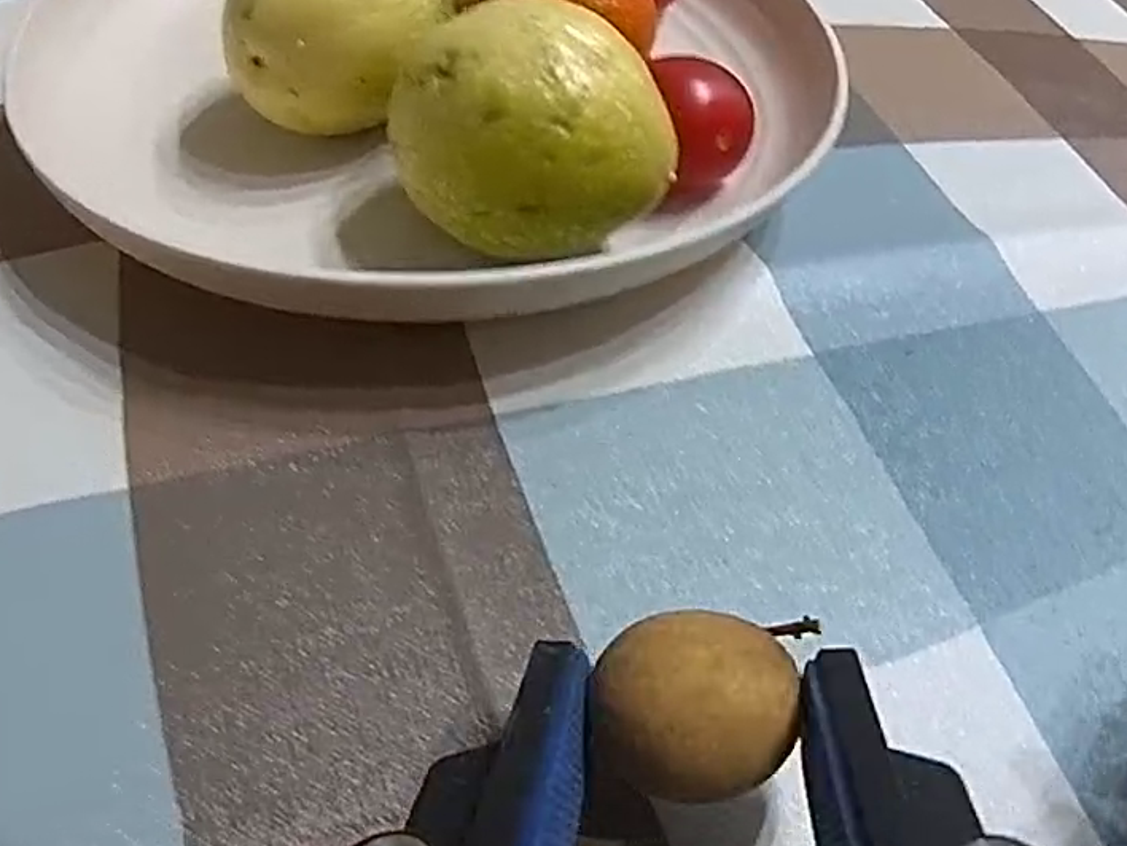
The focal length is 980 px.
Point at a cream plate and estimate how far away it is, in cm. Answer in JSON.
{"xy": [115, 47], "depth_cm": 24.7}
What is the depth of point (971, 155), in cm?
32.5
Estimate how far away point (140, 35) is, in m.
0.26
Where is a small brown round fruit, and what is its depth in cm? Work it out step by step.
Position in the image: (696, 703)
Edge pixels: (698, 609), (698, 803)
Size in the image = 803 − 609 = 194 px
Actual size ≈ 2.7 cm
Depth = focal length × actual size / size in the image = 980 × 2.7 / 194 = 13.6 cm
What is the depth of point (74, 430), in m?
0.18
